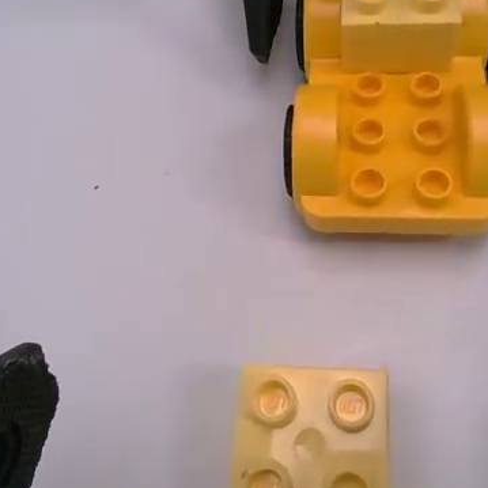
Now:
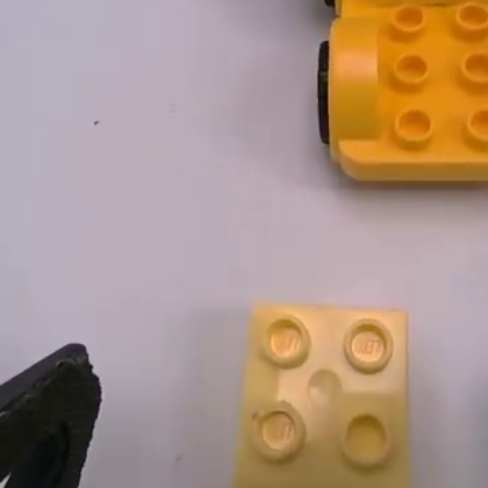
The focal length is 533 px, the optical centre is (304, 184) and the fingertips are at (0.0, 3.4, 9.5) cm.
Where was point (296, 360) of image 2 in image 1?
[284, 420]
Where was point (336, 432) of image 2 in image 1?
out of view
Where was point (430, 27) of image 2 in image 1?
[387, 94]
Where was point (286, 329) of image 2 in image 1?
[274, 390]
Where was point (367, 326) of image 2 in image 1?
[350, 387]
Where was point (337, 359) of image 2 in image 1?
[322, 418]
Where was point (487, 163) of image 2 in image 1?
[435, 219]
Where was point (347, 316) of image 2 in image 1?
[331, 376]
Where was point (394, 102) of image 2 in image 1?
[352, 162]
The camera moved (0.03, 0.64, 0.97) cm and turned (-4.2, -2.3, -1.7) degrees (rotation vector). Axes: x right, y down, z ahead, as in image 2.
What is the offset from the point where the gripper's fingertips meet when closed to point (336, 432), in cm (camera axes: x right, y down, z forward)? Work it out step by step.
Same point in image 1: out of view, so can't triangulate
Estimated depth ~ 9.7 cm
Right of the camera = (x - centre x) * depth / focal length = (336 - 304) * 9.7 / 533 = 0.6 cm
Down from the camera = (y - centre y) * depth / focal length = (432 - 184) * 9.7 / 533 = 4.5 cm
From the fingertips = (right, down, depth) - fingertips = (0.6, 4.5, 9.7) - (0.0, 3.4, 9.5) = (0.6, 1.1, 0.2) cm
Would closing now pinch that exact spot? maybe
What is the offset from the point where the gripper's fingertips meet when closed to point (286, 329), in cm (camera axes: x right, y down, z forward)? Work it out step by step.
Same point in image 1: (274, 390)
Lens distortion: small, but the point shifts too little to triangulate reliably
Estimated depth ~ 10.7 cm
Right of the camera = (x - centre x) * depth / focal length = (286 - 304) * 10.7 / 533 = -0.4 cm
Down from the camera = (y - centre y) * depth / focal length = (329 - 184) * 10.7 / 533 = 2.9 cm
From the fingertips = (right, down, depth) - fingertips = (-0.4, 2.9, 10.7) - (0.0, 3.4, 9.5) = (-0.4, -0.5, 1.2) cm
Would closing now pinch that exact spot? maybe
